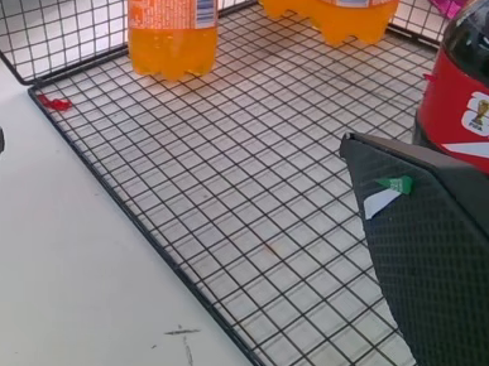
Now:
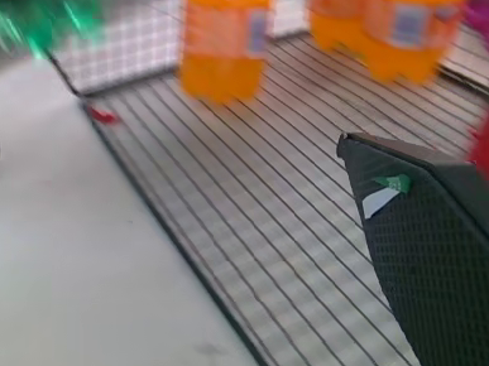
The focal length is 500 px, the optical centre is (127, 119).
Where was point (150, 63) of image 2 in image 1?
[99, 45]
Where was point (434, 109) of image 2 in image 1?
[387, 67]
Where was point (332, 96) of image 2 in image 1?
[287, 63]
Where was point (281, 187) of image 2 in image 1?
[244, 160]
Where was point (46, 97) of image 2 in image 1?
out of view
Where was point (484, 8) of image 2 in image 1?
out of view
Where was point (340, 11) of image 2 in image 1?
out of view
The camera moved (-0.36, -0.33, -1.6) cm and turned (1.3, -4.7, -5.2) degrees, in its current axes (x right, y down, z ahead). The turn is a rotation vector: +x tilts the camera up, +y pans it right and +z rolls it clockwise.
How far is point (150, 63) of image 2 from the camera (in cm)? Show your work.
Same point in image 1: (99, 45)
Lens distortion: small
Without the rotation = (99, 45) rotated by (-1.3, 4.7, 5.2) degrees = (146, 56)
Shift in y = 56 − 63 = -7 px, too small to triangulate
Depth by eye ≈ 42.1 cm
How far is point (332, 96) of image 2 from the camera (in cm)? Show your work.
Same point in image 1: (287, 63)
Lens distortion: small
Without the rotation = (287, 63) rotated by (-1.3, 4.7, 5.2) degrees = (337, 90)
Shift in y = 90 − 96 = -6 px, too small to triangulate
Depth by eye ≈ 36.6 cm
